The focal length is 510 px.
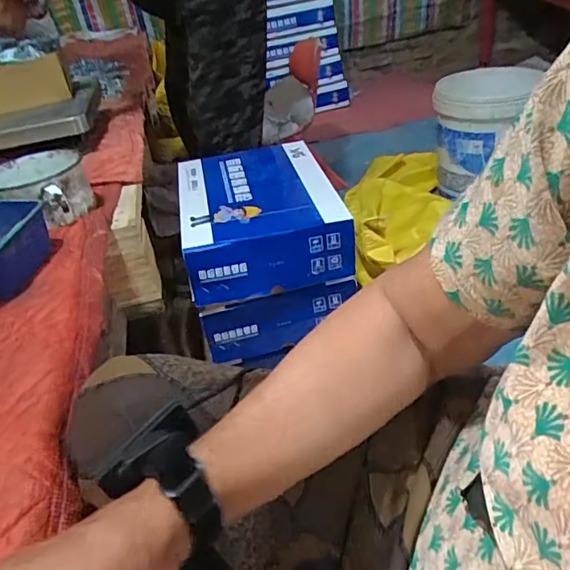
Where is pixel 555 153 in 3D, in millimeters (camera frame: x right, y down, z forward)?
(127, -62, 241)

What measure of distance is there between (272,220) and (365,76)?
2.160 metres

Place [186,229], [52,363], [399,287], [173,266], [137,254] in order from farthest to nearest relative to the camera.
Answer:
[173,266]
[186,229]
[137,254]
[52,363]
[399,287]

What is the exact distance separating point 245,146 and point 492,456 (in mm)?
1036

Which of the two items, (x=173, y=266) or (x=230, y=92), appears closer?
(x=230, y=92)

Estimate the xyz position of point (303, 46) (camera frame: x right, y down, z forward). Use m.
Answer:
(0.085, -1.120, 2.407)

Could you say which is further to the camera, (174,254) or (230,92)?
(174,254)

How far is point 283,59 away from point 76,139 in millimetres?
1725

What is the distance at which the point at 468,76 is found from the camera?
5.009ft

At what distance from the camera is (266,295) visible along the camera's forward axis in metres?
0.897

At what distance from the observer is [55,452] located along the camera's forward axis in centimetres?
42.4

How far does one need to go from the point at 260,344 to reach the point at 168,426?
1.985 ft

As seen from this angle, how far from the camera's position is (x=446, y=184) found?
1549 mm

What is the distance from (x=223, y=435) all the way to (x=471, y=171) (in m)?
1.369

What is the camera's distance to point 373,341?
35.8cm

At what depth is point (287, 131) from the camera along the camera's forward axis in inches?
67.21

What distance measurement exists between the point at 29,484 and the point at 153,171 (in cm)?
170.9

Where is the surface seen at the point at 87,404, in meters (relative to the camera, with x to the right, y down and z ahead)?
(-0.162, 0.098, 0.421)

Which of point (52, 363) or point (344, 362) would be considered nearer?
point (344, 362)

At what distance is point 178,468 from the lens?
0.996ft

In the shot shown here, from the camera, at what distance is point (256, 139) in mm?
1245

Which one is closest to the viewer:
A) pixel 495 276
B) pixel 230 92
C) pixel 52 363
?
pixel 495 276

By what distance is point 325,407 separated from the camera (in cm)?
33.7
